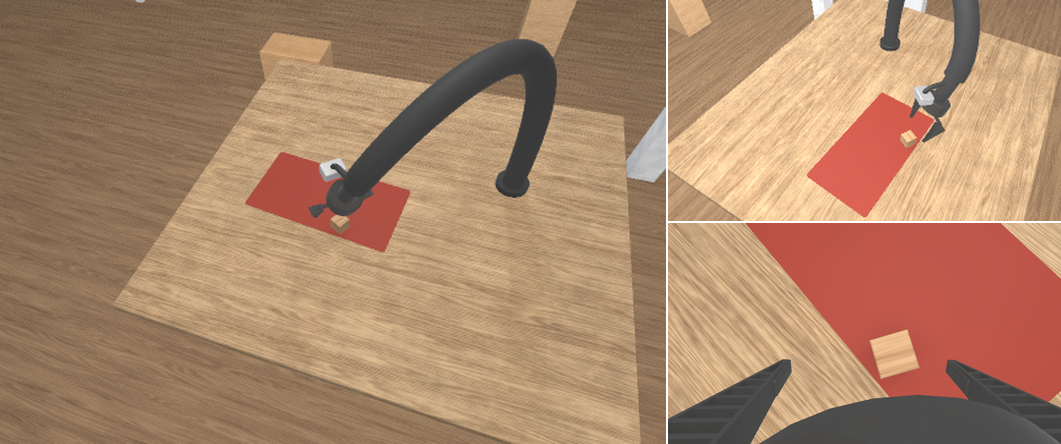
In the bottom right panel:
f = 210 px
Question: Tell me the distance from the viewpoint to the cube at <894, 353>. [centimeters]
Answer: About 19.2 cm.

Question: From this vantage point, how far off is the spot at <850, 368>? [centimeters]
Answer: About 23.0 cm.

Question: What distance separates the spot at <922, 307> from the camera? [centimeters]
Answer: The camera is 23.3 cm from the spot at <922, 307>.

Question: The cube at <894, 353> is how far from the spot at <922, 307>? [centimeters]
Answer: ~7.4 cm

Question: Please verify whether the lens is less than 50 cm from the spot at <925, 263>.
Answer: yes

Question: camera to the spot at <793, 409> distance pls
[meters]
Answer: Looks like 0.229 m.

